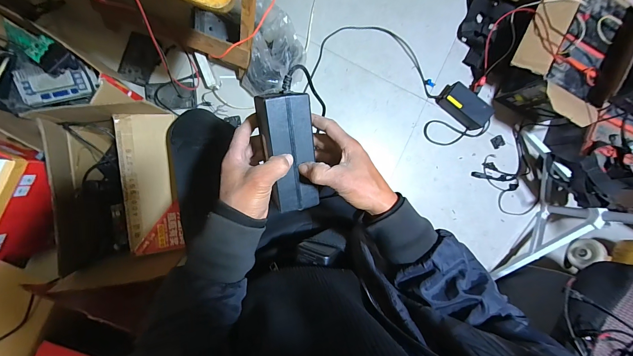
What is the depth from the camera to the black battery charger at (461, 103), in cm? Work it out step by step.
Edges: (443, 89), (485, 124)
Physical size parallel to the image plane ≈ 19.1 cm
Size in pixels = √((485 - 443)² + (124 - 89)²) = 55 px
Focal length ≈ 280 px
Depth = focal length × physical size / size in pixels = 280 × 19.1 / 55 = 97.2 cm
